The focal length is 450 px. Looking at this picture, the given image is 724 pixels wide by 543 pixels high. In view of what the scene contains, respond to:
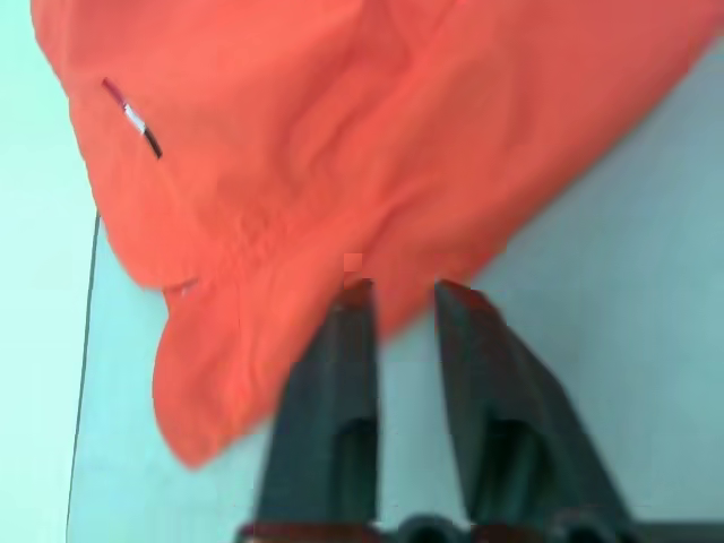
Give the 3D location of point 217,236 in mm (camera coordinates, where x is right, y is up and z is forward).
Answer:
(-47, 11, 144)

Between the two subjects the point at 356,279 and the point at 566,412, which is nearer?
the point at 566,412

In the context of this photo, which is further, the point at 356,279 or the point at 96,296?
the point at 96,296

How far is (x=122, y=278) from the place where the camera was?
7.60 inches

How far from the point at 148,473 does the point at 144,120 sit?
0.137 metres

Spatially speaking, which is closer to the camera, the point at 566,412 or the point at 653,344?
the point at 566,412

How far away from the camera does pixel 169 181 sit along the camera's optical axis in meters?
0.153

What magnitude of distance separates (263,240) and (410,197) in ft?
0.167

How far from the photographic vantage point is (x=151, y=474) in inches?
6.95

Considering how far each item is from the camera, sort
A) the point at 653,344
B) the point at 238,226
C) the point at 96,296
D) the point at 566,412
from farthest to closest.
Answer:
the point at 96,296, the point at 238,226, the point at 653,344, the point at 566,412

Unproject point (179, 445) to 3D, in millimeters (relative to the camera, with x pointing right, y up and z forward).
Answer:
(-60, -57, 145)

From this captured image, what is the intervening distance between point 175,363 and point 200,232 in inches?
1.73

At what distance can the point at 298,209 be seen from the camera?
0.427ft

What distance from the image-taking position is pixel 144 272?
0.162 m

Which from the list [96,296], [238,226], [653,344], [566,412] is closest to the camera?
[566,412]

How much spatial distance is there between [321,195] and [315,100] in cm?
2.7

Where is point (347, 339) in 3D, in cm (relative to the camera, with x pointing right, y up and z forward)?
(-0.2, -1.1, 7.1)

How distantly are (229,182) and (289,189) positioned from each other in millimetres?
21

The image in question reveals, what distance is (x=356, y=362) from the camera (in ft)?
0.221

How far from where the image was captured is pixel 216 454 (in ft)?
0.475

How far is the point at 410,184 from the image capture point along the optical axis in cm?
10.9

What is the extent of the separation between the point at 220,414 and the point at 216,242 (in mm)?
55

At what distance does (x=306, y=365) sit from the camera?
0.070m
